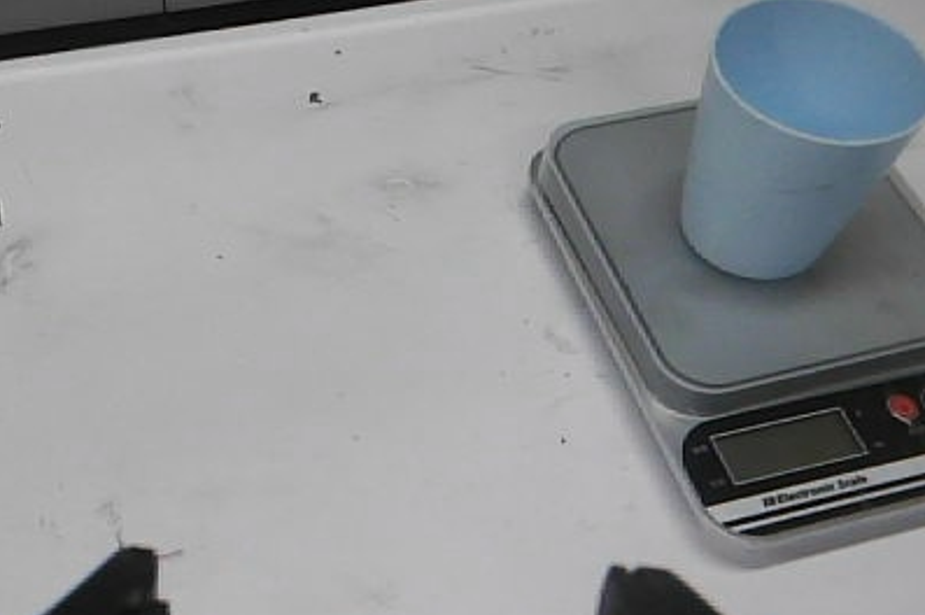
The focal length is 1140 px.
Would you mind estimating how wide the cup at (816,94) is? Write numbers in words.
seventy millimetres
